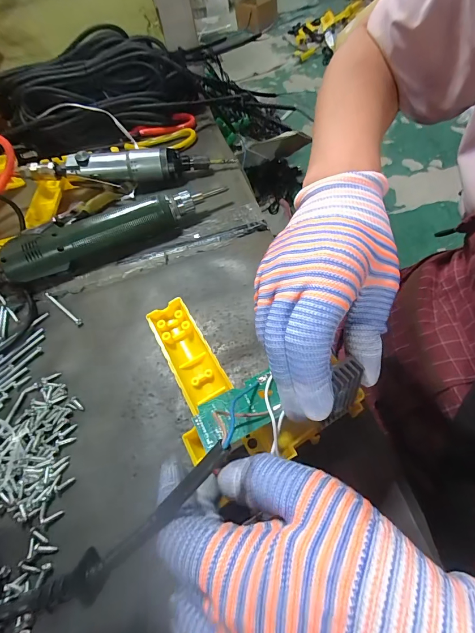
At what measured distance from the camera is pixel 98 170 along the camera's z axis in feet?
1.357

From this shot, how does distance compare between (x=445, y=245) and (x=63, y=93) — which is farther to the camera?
(x=445, y=245)

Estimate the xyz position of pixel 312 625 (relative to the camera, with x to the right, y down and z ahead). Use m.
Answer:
(0.027, 0.108, 0.123)

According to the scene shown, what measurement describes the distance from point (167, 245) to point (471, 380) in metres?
0.317

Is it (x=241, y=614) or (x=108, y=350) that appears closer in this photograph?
(x=241, y=614)

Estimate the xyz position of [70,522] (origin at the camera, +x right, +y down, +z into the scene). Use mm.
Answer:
(-110, 135, 230)

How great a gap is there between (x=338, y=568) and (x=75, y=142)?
0.611 metres

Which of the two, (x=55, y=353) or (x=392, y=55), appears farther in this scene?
(x=55, y=353)

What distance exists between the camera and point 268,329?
17.8cm

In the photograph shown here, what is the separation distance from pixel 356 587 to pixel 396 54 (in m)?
0.335

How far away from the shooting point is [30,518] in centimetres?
23.2

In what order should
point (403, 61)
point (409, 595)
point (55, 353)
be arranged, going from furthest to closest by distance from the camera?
point (55, 353)
point (403, 61)
point (409, 595)

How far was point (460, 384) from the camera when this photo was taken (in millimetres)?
265

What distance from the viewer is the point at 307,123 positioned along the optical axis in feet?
6.055

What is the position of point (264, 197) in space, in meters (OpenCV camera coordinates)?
(0.132, -0.585, 1.544)

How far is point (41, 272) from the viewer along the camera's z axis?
1.139 feet

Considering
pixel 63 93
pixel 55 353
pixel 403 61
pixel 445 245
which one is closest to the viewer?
pixel 403 61

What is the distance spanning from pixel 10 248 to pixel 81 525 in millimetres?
273

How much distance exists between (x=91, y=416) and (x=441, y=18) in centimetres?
38.5

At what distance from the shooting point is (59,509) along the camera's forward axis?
23.4 centimetres

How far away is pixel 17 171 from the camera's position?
41.0cm

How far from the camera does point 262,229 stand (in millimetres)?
361

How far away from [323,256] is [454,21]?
8.06 inches
